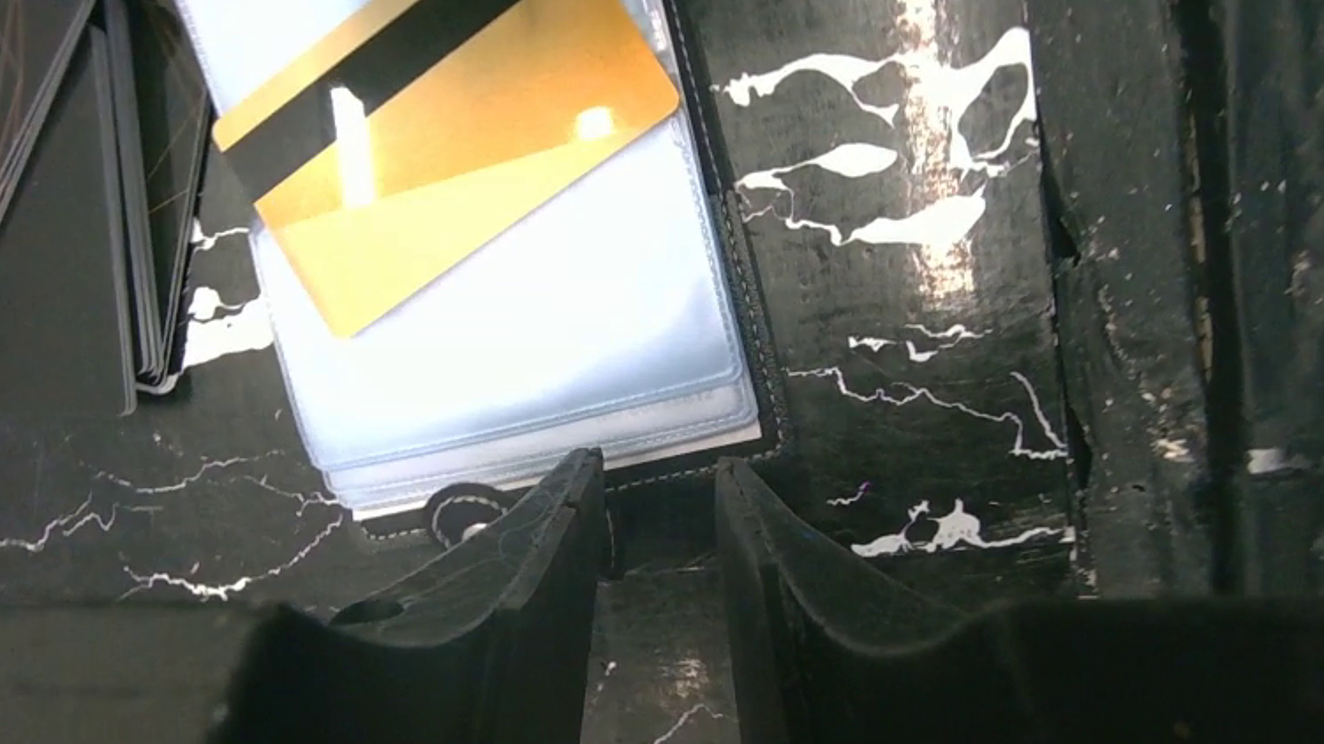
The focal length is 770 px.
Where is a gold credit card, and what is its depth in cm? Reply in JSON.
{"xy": [485, 83], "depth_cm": 14.9}
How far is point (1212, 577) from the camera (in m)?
0.161
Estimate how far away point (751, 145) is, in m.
0.156
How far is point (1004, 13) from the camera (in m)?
0.146
